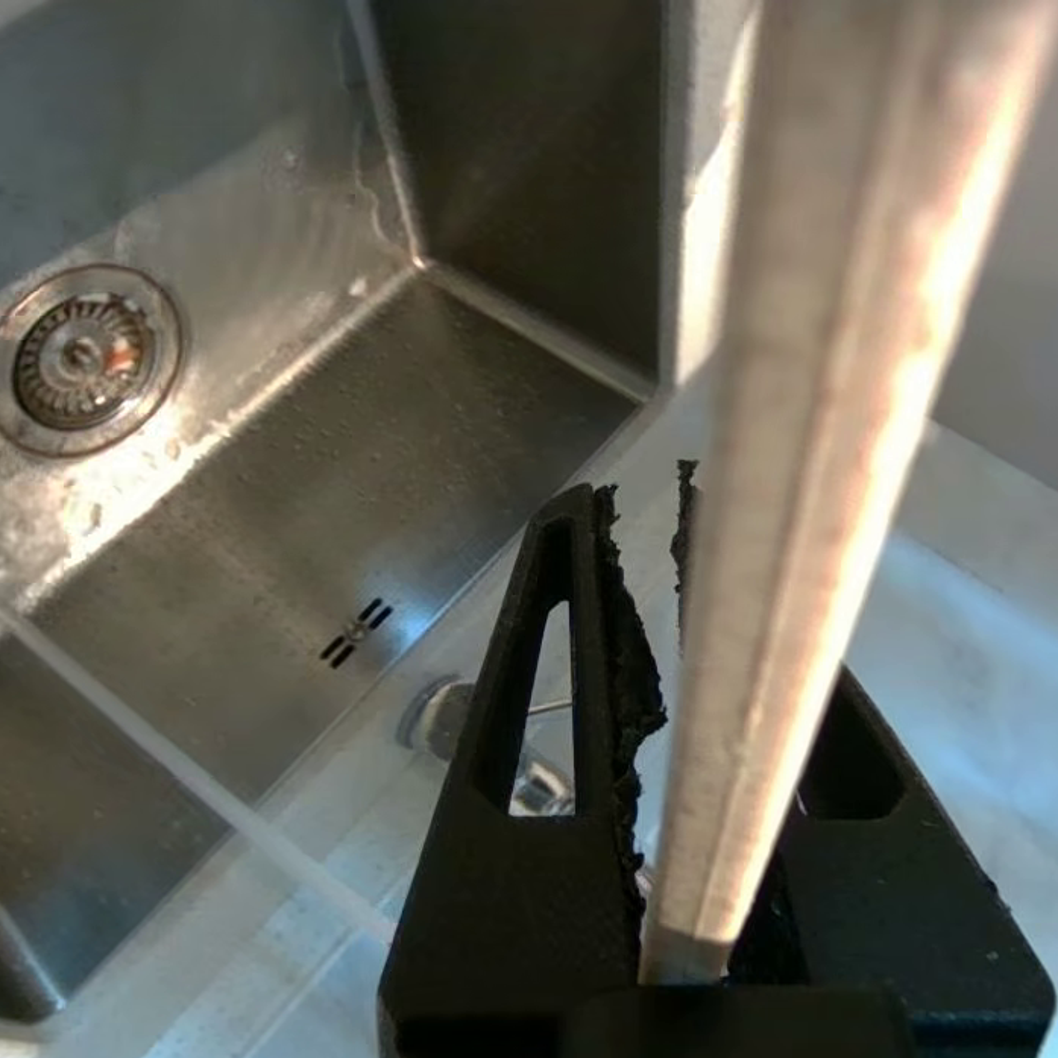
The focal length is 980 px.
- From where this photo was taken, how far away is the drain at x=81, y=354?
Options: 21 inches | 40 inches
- 21 inches
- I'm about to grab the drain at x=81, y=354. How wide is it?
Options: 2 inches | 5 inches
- 5 inches
